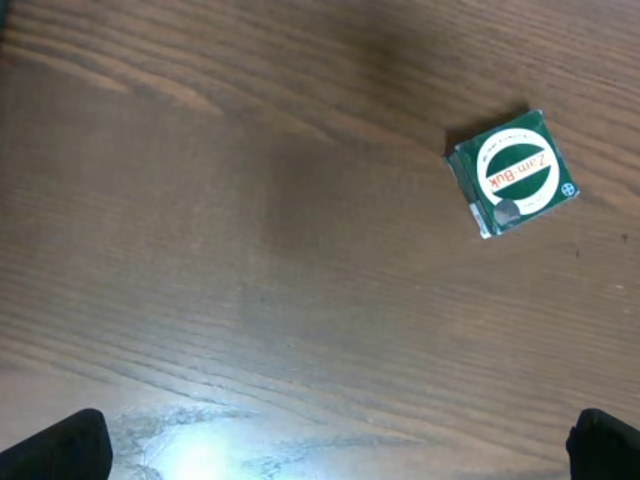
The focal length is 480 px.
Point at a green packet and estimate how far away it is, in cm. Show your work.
Position in the image: (507, 165)
Opposite edges: (466, 195), (557, 152)
Span in the image = sqrt((557 - 466)^2 + (195 - 152)^2) = 101 px
Actual span: about 6.4 cm
Distance from the camera = focal length * actual span / span in the image = 480 * 6.4 / 101 = 30.4 cm
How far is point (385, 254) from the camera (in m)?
0.318
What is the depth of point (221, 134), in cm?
31.1
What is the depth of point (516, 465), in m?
0.319
